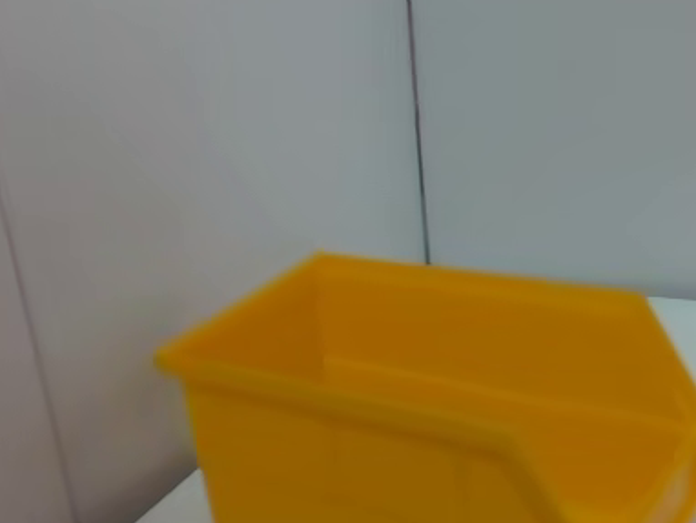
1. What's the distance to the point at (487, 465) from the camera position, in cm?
approx. 42.7 centimetres
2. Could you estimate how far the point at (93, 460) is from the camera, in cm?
approx. 58.6 centimetres
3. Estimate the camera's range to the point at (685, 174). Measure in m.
approx. 0.787 metres
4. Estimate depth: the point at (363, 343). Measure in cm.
approx. 59.9 centimetres
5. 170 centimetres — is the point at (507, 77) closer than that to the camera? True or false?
true
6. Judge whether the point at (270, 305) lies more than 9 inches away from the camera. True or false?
true
